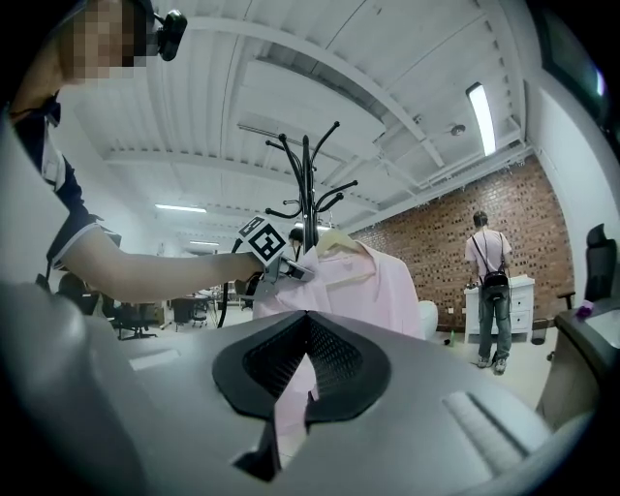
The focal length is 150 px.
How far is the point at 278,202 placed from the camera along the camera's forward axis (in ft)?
11.22

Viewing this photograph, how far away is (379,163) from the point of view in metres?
1.73

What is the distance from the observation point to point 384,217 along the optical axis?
3348mm

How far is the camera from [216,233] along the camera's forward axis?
14.874 ft

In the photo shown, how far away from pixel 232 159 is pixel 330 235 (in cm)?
241.3

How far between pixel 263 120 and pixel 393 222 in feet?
10.49

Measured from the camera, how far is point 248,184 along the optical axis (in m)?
2.67

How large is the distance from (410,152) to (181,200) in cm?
477.8

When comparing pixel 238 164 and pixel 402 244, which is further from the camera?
pixel 402 244

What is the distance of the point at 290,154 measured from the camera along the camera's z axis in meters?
0.37

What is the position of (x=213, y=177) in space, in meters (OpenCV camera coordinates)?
(-1.789, -1.217, 2.348)

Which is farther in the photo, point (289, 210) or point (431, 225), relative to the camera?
point (289, 210)

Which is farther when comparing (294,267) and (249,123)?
(249,123)

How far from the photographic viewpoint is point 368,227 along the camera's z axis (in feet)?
12.49

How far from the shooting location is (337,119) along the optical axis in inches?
45.86

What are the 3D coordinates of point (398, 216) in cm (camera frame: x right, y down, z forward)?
(205.0, -58.8, 300.6)

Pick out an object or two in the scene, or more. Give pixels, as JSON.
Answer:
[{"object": "garment", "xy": [379, 290]}, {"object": "hanger", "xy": [339, 242]}]

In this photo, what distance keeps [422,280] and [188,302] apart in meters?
5.30
